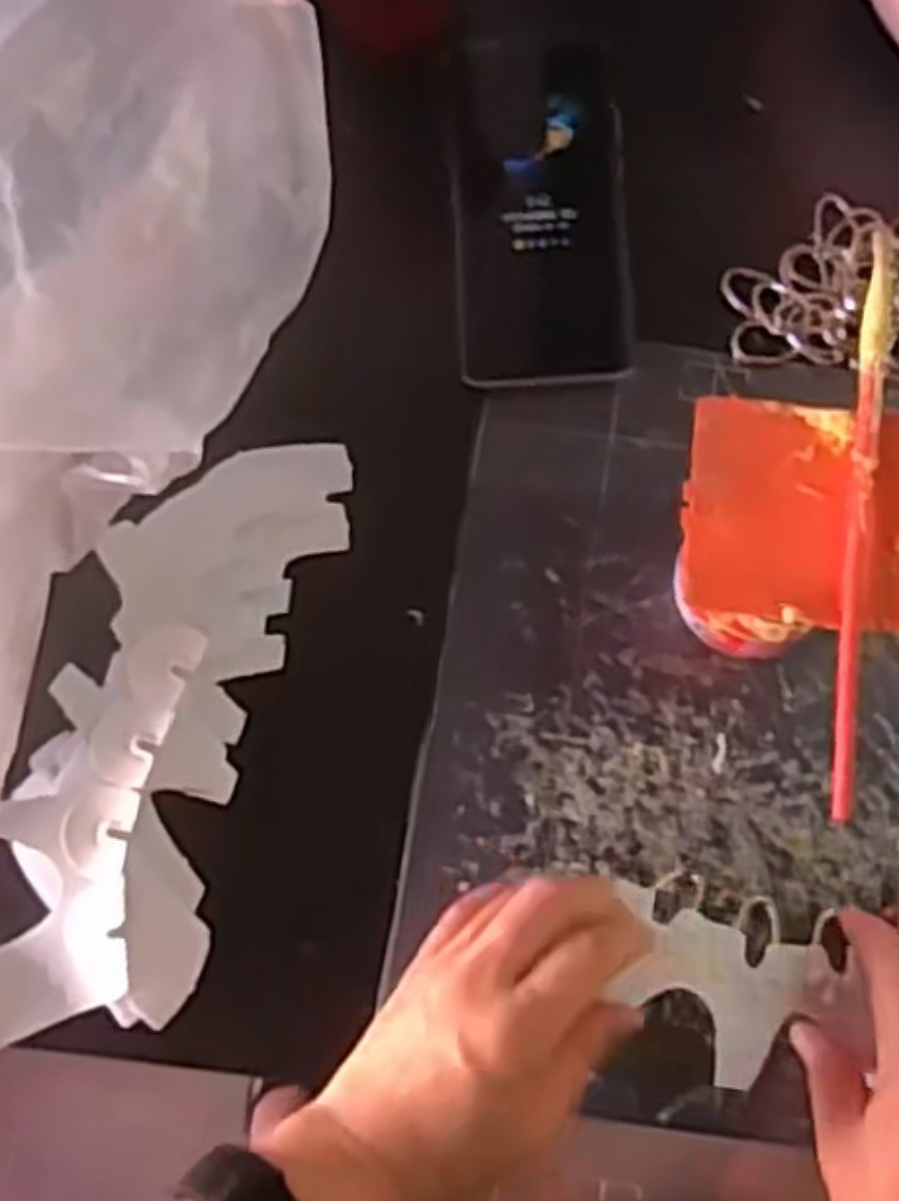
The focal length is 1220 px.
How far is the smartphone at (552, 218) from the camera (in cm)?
52.1
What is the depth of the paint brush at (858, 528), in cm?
41.8
